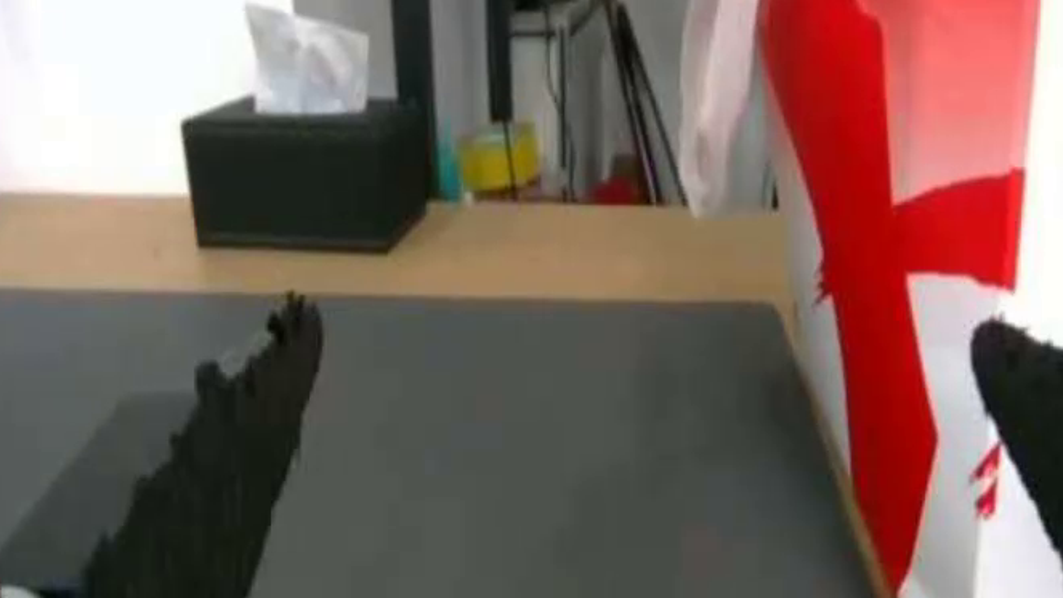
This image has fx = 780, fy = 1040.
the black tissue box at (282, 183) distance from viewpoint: 29 inches.
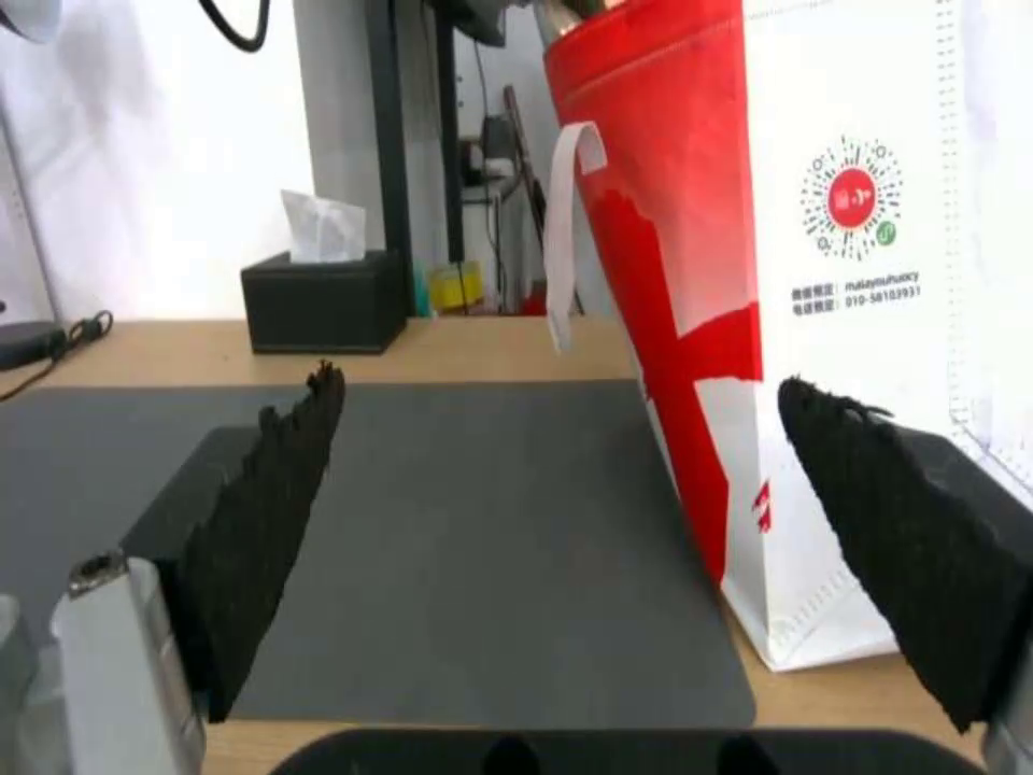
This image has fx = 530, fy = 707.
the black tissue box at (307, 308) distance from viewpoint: 29 inches.
